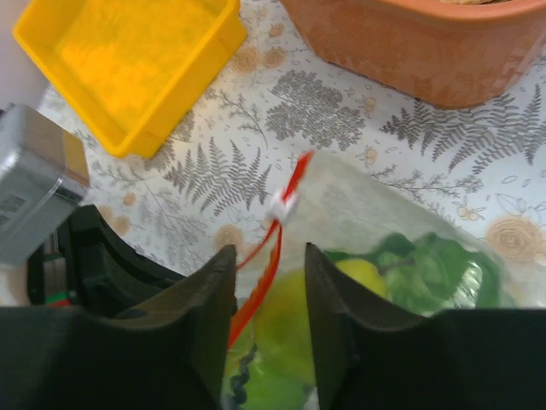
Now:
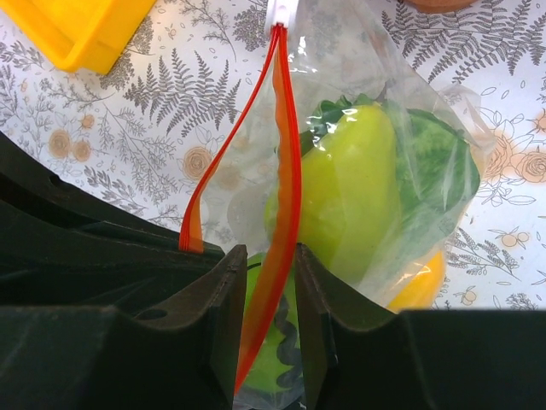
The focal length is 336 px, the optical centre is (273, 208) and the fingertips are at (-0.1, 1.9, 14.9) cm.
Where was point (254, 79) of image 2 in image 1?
[284, 165]
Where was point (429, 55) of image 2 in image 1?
[448, 146]
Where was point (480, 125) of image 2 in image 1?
[504, 212]
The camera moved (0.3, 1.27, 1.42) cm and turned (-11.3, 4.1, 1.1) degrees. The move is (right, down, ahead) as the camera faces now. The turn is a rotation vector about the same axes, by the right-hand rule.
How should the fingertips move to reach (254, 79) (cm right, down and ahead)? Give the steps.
In image 1: (284, 165)
Lens distortion: small
Corrected for the turn = (284, 165) rotated by (11.3, -4.1, -1.1) degrees = (258, 95)
Shift in y = 95 − 79 = 16 px
Pixels from centre = 95 − 208 = -113 px
Depth = (focal length × move down − pixels from centre × move ahead) ÷ shift = (336 × 1.27 − (-113) × 1.42) ÷ 16 = (426.72 − (-160.46)) ÷ 16 = 587.18 ÷ 16 = 36.7 cm
Right of the camera = (x − centre x) × depth ÷ focal length = (254 − 273) × 36.7 ÷ 336 = -2.1 cm
Down from the camera = (y − centre y) × depth ÷ focal length = (79 − 208) × 36.7 ÷ 336 = -14.1 cm
Offset = (right, down, depth) − fingertips = (-2.1, -14.1, 36.7) − (-0.1, 1.9, 14.9) = (-2.0, -16.0, 21.8) cm
Between the fingers? no
